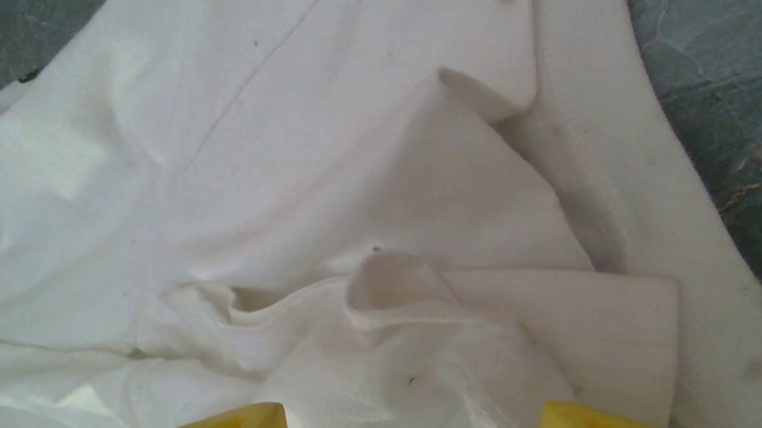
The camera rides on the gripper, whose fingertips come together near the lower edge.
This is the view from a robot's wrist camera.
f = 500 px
Aligning the claw with the white cloth at x=270, y=111 in the gripper frame takes five centimetres to the left and four centimetres up.
The axial distance from the jaws to the white cloth at x=270, y=111 is ten centimetres.
